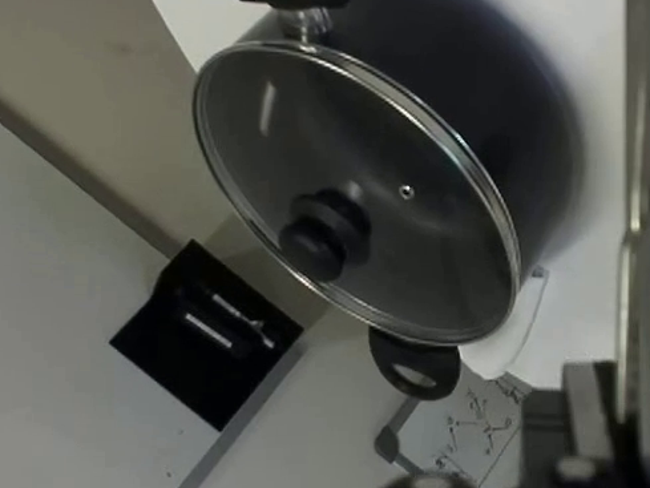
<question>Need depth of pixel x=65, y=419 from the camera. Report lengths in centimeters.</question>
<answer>135.8 centimeters</answer>
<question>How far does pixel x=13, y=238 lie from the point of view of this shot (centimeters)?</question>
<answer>145.0 centimeters</answer>
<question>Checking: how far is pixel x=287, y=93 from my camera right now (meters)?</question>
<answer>0.571 meters</answer>
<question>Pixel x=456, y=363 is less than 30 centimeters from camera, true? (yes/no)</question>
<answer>No</answer>
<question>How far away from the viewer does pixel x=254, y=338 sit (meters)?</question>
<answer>1.433 meters</answer>
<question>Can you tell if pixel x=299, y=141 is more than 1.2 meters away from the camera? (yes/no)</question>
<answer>No</answer>
